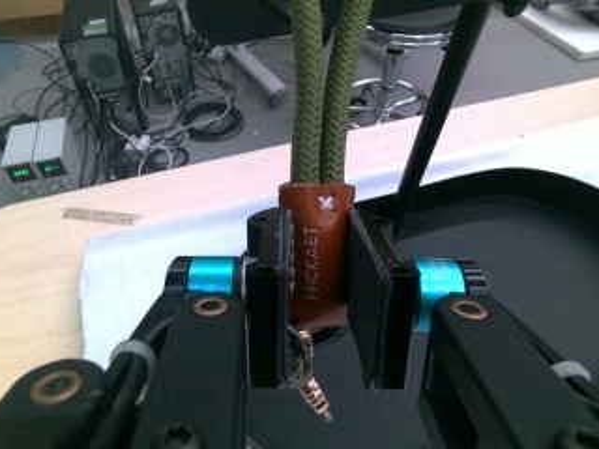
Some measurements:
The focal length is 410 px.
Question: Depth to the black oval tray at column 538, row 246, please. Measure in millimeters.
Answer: 302 mm

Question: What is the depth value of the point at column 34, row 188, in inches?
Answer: 48.3 in

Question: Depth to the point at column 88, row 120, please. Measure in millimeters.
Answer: 1460 mm

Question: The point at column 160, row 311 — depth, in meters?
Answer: 0.072 m

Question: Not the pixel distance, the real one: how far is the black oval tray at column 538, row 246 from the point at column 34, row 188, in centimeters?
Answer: 137.3 cm

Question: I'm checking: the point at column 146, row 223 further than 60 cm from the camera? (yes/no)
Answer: no

